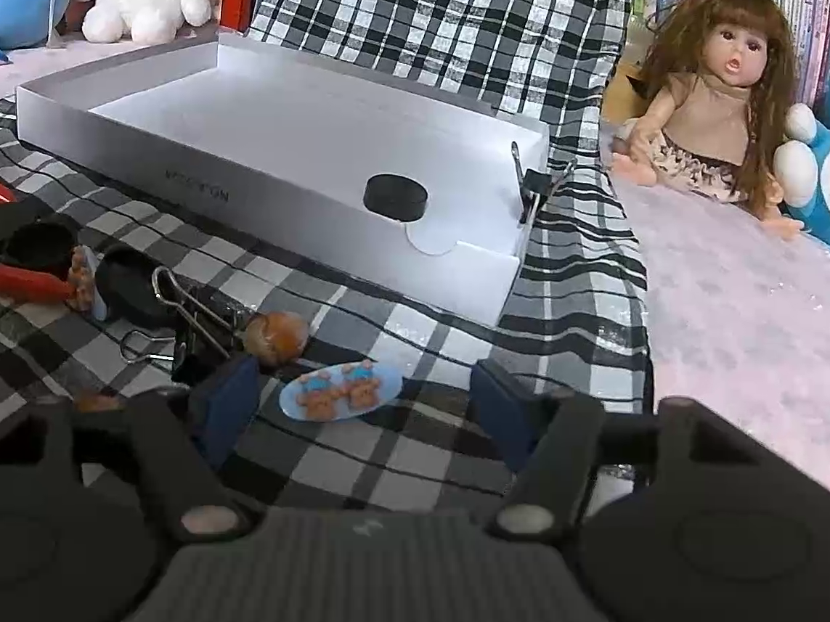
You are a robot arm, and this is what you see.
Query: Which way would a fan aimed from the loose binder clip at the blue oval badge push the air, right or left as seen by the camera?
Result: right
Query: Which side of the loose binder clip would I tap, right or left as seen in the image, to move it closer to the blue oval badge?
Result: left
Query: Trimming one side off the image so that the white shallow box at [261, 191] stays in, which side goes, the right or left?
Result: right
